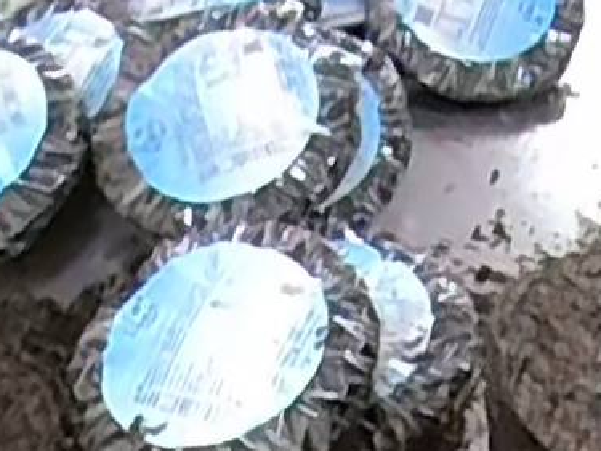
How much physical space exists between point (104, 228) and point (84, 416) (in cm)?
21.8

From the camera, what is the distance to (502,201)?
981 mm

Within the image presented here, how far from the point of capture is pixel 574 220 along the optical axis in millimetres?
963

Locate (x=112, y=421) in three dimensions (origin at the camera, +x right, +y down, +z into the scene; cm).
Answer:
(-11.5, 12.0, 76.4)

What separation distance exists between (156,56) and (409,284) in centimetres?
28.0

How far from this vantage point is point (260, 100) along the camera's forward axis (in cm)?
88.1

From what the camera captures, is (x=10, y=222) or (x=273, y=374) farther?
(x=10, y=222)

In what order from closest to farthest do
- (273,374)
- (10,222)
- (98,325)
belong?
(273,374) → (98,325) → (10,222)

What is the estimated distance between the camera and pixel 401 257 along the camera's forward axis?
0.86 m

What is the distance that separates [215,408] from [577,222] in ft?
1.22

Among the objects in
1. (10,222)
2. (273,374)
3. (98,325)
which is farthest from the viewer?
(10,222)

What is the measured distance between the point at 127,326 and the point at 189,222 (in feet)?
0.33

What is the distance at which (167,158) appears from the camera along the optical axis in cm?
88.9

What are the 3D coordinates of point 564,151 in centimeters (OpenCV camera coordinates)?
(22.4, -6.2, 100.6)

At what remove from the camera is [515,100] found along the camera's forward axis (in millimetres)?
1055

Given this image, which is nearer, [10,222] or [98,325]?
[98,325]

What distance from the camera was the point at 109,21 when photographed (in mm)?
998

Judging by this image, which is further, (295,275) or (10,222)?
(10,222)

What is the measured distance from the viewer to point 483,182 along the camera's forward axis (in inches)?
39.49

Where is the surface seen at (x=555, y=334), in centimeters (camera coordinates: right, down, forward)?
(13.9, 6.0, 65.3)

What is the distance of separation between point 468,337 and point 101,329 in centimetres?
24.5

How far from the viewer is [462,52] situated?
1043 millimetres

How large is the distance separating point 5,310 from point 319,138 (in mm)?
263
